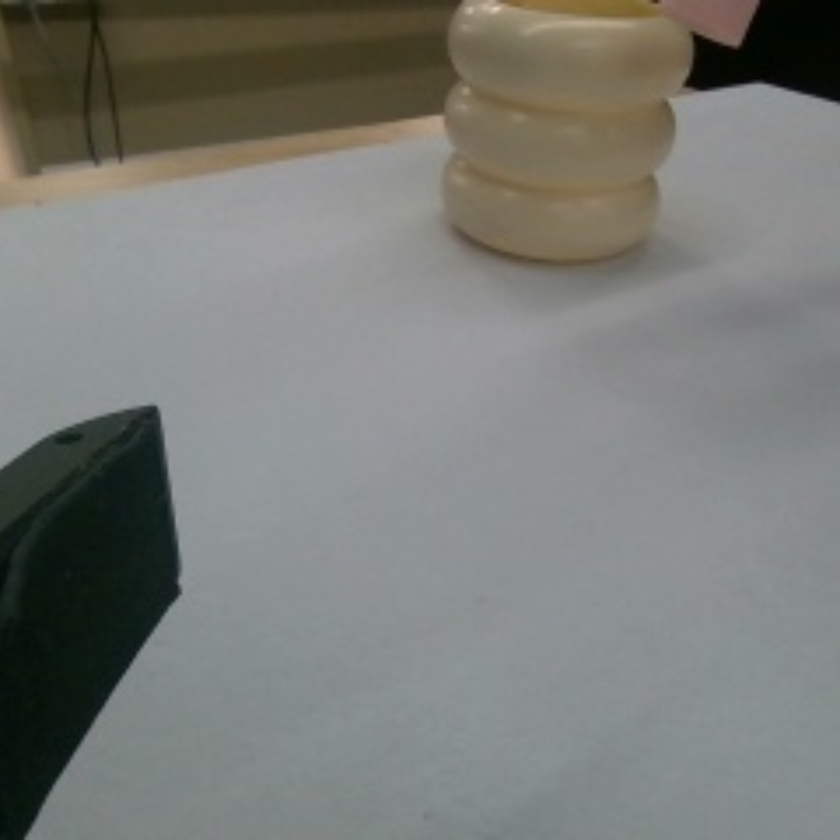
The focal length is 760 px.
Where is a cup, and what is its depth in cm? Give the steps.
Pixel: (565, 148)
Endpoints: (445, 124), (672, 134)
Size in pixels = √((672 - 445)² + (134 - 124)²) = 227 px
True size ≈ 9.7 cm
Depth = focal length · true size / size in pixels = 760 · 9.7 / 227 = 32.5 cm
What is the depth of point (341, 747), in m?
0.15
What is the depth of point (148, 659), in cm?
16.3
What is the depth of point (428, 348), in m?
0.28
